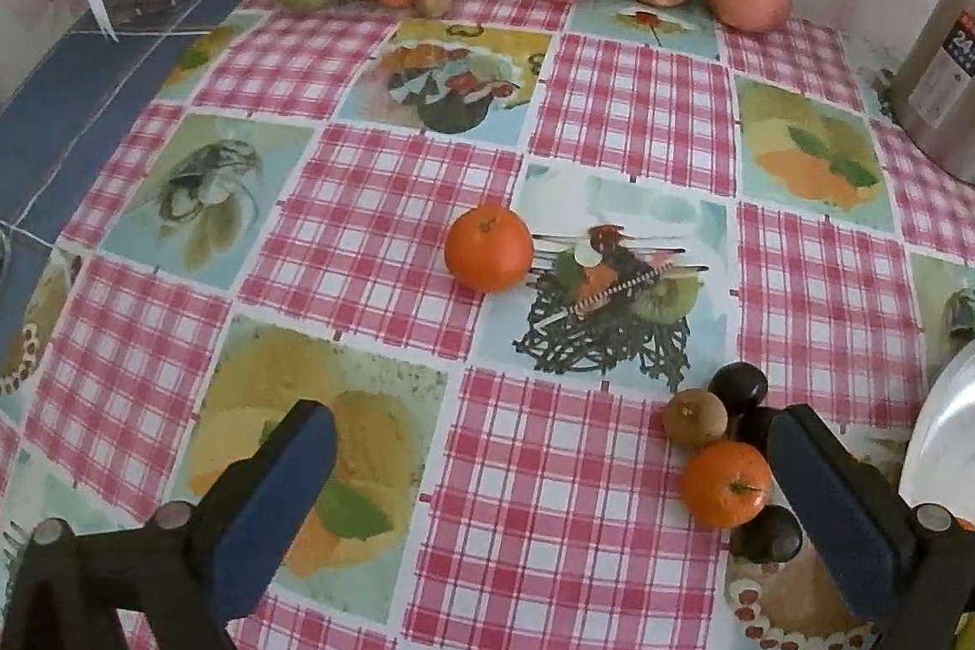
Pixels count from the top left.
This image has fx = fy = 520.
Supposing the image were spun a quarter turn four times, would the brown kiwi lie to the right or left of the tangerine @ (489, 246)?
right

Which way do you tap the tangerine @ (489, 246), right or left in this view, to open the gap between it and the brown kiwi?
left

